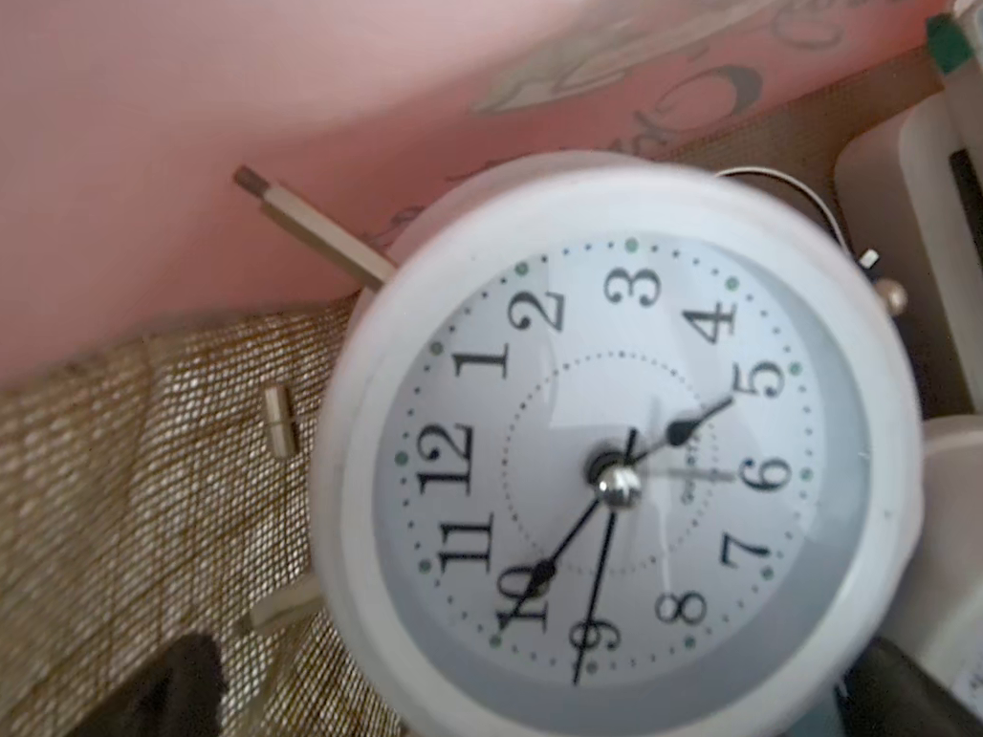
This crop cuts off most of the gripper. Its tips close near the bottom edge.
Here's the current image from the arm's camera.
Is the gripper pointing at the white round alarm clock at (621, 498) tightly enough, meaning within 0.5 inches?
no
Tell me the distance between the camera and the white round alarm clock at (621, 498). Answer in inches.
3.4 inches
